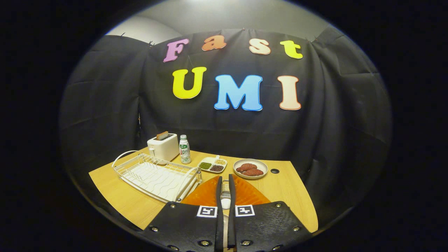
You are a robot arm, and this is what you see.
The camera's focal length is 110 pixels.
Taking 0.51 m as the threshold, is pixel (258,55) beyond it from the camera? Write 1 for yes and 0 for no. 1
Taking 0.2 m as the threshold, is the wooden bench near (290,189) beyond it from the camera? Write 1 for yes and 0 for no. 1
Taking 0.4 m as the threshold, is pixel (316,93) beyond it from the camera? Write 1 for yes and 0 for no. 1
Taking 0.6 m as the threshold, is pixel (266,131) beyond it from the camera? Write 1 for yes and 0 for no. 1
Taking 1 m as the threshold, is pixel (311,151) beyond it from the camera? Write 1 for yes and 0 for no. 0
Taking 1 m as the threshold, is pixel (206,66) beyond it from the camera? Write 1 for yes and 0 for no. 0
